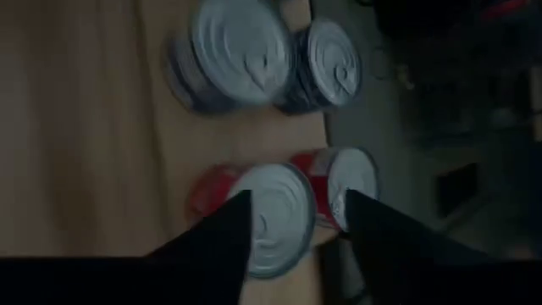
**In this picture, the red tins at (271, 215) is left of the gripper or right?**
Left

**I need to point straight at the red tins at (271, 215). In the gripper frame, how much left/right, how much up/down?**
Left 0.4 in, down 2.2 in

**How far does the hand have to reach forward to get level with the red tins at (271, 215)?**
3.0 in

